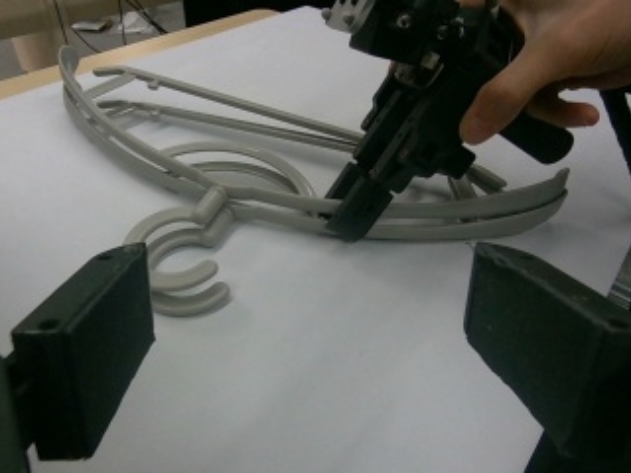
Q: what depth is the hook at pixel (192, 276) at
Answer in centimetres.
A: 21.7 cm, roughly.
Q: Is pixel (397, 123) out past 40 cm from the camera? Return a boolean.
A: False
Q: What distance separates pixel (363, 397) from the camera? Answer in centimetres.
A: Looks like 20.5 cm.
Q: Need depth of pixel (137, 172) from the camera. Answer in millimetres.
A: It's roughly 312 mm from the lens.
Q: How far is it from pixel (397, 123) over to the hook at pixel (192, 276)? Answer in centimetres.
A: Roughly 15.0 cm.
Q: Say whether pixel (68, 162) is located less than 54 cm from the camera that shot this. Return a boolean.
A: True
